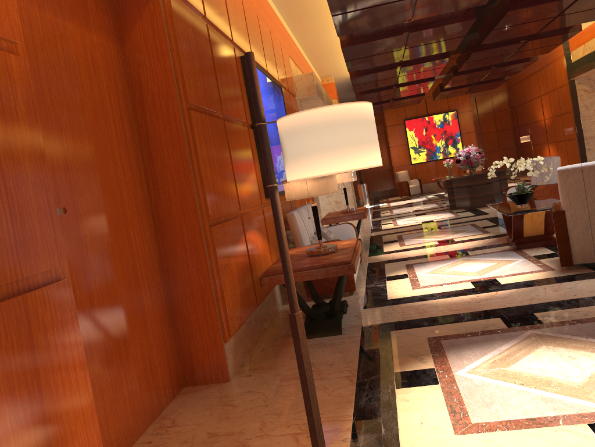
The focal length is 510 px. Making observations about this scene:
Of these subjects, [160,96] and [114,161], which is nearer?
[114,161]

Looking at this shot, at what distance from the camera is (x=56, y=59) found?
2671mm

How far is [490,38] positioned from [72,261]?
934 cm

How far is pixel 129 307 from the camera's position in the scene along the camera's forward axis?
9.77ft

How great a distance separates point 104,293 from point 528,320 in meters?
2.81

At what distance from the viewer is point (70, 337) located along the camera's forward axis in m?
1.82

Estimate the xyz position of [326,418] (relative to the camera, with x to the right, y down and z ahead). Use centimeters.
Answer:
(15, 112, 269)

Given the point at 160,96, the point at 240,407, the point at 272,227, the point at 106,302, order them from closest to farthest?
the point at 106,302
the point at 240,407
the point at 160,96
the point at 272,227

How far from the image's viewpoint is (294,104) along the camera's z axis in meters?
8.49

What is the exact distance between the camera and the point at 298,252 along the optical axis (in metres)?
4.72

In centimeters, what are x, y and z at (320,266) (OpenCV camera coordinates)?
(17, 47, 384)

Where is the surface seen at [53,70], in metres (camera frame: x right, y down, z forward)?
(-1.24, -0.67, 2.63)

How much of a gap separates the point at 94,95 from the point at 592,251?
170 inches

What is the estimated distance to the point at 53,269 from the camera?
5.97 ft

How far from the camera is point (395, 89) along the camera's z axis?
14.4 metres

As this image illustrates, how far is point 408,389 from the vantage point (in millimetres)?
2864

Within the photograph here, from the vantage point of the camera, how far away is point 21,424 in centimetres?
153

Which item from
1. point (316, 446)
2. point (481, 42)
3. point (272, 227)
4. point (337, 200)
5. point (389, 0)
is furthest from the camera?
point (337, 200)

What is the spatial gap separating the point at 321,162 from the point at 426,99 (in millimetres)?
19124

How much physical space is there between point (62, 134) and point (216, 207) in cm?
126

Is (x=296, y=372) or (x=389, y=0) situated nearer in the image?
(x=296, y=372)

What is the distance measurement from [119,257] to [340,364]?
5.18ft

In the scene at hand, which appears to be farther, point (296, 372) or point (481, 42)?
point (481, 42)
